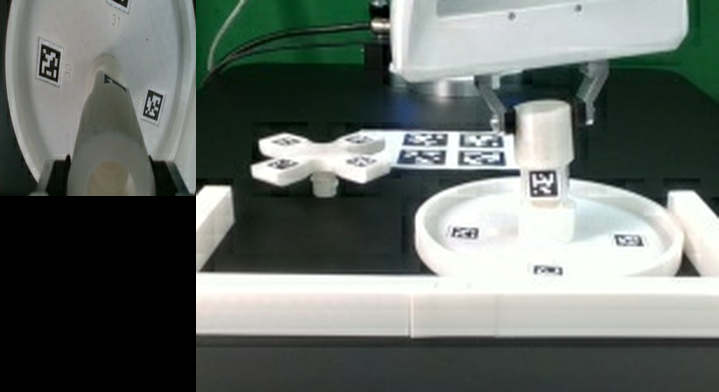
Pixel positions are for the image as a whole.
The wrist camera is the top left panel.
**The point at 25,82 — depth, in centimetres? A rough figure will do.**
Estimated at 15 cm.

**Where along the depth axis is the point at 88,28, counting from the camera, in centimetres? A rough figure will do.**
Around 15 cm.

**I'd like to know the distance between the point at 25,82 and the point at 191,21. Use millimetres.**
They're about 180 mm apart.

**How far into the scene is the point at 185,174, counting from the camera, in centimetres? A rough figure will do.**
About 17 cm.

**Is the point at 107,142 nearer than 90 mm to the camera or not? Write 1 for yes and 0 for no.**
1

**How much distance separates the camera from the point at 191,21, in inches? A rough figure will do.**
Around 6 in.

